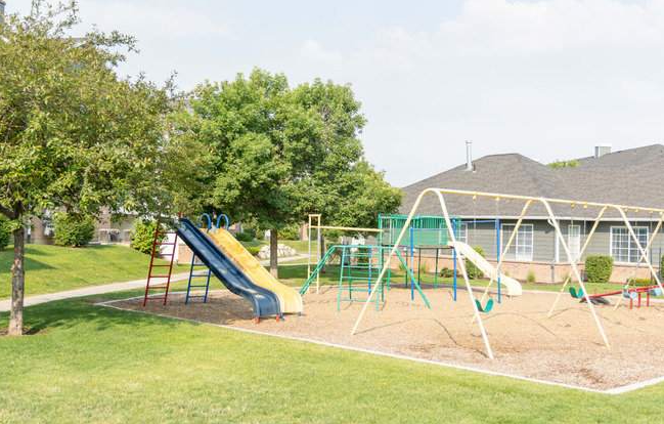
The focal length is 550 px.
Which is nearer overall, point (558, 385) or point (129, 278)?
point (558, 385)

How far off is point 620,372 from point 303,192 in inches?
531

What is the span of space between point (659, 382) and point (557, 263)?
1769 cm

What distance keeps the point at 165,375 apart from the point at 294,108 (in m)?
14.2

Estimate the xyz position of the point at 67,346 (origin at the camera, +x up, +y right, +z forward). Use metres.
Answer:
(-2.25, -4.44, 9.18)

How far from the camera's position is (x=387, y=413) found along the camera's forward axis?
237 inches

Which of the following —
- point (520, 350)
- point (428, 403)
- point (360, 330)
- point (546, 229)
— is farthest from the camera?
point (546, 229)

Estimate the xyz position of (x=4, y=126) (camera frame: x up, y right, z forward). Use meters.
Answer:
(1.46, -5.58, 9.34)

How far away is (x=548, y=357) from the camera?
30.0ft

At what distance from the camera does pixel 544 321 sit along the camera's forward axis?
42.9 ft

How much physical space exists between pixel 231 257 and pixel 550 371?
878cm

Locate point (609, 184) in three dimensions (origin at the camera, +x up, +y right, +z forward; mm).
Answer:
(1382, 14119, 27920)

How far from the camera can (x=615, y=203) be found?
25966 mm

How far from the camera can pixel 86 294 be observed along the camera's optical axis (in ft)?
56.2

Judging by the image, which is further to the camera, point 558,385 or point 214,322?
point 214,322

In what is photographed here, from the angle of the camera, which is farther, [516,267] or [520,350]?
[516,267]

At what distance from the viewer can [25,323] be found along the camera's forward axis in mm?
11556

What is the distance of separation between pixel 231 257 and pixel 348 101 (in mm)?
10241

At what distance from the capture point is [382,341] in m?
10.3

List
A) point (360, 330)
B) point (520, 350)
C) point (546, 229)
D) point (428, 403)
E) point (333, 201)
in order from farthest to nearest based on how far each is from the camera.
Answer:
point (546, 229), point (333, 201), point (360, 330), point (520, 350), point (428, 403)

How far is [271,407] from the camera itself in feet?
20.2

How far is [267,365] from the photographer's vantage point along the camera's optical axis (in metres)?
8.09

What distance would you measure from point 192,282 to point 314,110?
8.43 meters
